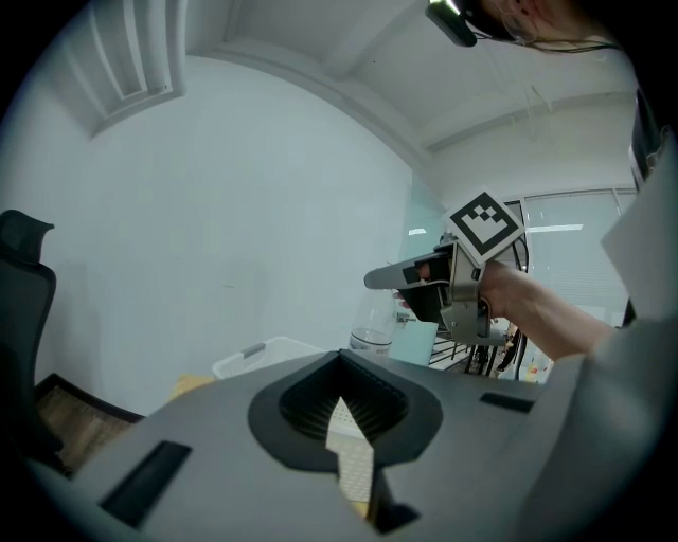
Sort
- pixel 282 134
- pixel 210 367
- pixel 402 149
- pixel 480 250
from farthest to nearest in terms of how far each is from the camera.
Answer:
pixel 402 149 > pixel 282 134 > pixel 210 367 > pixel 480 250

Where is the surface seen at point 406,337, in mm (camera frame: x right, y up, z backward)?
(584, -570, -1272)

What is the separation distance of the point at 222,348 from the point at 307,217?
84.0 centimetres

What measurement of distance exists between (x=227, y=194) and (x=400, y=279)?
2.876 ft

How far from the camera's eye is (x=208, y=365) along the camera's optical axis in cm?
60.8

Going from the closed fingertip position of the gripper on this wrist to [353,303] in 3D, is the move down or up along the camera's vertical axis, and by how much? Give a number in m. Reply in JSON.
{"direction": "down", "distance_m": 0.165}

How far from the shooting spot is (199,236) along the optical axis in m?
0.600

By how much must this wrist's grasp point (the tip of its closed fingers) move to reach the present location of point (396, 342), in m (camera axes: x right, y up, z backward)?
(0.465, -0.528, -1.096)

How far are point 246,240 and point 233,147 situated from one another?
530 millimetres

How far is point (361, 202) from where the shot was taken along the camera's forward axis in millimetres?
1104

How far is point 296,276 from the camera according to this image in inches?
34.04

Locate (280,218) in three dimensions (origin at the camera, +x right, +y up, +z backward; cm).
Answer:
(-31.2, 28.3, -80.6)

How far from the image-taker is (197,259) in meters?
0.598

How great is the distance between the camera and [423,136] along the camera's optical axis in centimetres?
174.5

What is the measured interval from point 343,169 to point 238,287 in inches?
39.33

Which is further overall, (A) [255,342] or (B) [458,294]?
(A) [255,342]

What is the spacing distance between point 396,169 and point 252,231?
1388mm

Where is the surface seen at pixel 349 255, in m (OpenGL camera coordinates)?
(0.068, 0.105, -1.054)

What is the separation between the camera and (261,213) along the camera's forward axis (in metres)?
0.752

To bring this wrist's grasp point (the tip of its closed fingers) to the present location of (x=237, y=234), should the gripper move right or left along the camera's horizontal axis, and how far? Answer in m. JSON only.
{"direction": "left", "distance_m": 0.499}

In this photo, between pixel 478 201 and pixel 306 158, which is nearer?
pixel 478 201

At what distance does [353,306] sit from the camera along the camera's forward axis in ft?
3.547

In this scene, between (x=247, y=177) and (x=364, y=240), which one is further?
(x=364, y=240)

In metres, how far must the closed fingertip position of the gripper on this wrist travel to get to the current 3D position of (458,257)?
0.126

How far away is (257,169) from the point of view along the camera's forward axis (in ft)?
2.374

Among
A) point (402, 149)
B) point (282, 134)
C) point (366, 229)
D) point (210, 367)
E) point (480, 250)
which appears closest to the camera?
point (480, 250)

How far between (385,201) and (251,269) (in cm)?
111.1
